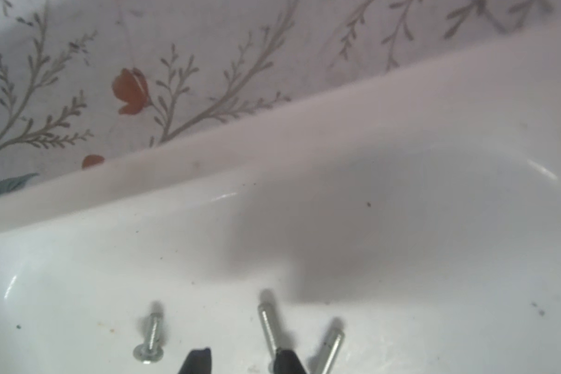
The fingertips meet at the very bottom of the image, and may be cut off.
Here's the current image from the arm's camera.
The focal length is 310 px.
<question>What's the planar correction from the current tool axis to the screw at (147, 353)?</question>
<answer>Go 40 mm to the left and 28 mm down.</answer>
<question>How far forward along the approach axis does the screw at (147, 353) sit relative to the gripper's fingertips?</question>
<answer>Still 27 mm.</answer>
